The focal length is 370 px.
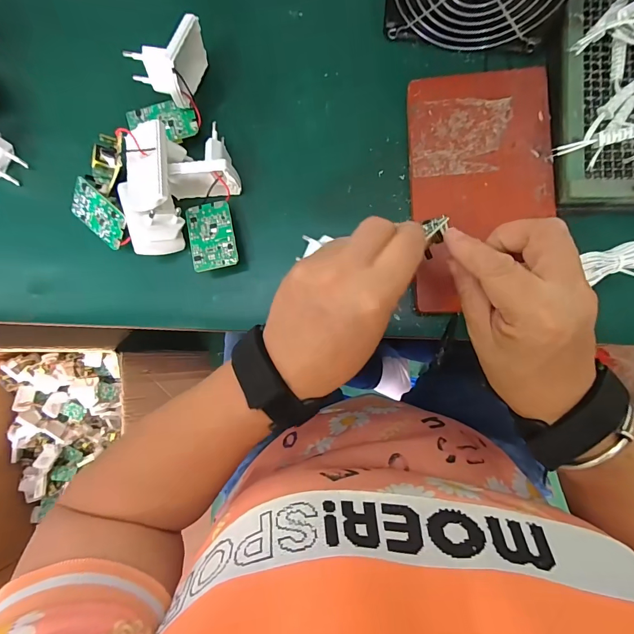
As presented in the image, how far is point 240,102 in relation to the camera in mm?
313

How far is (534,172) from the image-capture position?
0.27 m

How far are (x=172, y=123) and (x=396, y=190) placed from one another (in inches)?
7.47

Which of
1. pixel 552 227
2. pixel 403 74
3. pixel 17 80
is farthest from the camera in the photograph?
pixel 17 80

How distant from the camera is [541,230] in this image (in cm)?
18.5

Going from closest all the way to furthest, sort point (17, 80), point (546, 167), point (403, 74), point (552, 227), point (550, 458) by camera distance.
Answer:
point (552, 227)
point (550, 458)
point (546, 167)
point (403, 74)
point (17, 80)

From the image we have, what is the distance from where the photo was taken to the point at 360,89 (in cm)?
30.6

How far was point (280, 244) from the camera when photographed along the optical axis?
1.005 ft

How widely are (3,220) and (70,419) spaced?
74.6 cm

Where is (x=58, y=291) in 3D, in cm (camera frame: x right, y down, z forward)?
(-22.8, -2.2, 32.3)

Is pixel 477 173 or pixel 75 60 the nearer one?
pixel 477 173

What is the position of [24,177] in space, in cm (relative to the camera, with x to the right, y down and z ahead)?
(-26.2, -12.4, 33.1)

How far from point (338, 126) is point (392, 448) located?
260 mm

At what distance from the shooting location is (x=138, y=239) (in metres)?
0.28

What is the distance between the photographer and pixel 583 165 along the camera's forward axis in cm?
25.6

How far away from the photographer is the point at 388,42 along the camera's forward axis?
305mm

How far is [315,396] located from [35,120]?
1.161 feet

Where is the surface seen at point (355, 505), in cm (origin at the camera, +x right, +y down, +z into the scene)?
(2.0, 10.0, 19.4)

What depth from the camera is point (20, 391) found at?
34.76 inches

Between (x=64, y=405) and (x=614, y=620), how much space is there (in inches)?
41.38

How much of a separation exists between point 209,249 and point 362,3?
0.789 ft

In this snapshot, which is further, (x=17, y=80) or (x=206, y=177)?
(x=17, y=80)

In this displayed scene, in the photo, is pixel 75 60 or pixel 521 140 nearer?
pixel 521 140
